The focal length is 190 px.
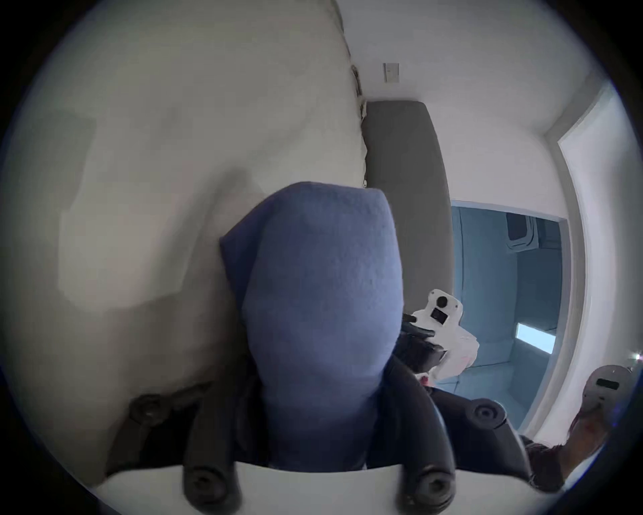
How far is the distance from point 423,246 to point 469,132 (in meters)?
1.03

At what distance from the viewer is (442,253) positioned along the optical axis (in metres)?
0.89

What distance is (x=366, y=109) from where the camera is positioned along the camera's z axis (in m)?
1.08

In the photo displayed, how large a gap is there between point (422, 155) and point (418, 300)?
33.93 inches

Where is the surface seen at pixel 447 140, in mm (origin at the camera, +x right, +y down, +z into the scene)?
(878, -818, 975)

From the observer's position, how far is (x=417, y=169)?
0.95 m

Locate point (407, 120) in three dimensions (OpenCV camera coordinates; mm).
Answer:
(583, -940, 992)

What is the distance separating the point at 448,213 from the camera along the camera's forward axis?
0.89 meters

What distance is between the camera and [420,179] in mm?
946

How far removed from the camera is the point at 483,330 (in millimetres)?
2100

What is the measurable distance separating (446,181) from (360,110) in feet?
2.40

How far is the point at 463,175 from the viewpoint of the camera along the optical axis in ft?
3.09

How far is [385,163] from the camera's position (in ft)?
3.32

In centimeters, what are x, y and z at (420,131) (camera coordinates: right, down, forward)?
(64.7, -82.8, 96.3)

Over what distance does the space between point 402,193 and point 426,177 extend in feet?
0.63

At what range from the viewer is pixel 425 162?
943mm

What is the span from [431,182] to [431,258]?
440 millimetres

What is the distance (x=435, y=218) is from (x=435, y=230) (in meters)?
0.07
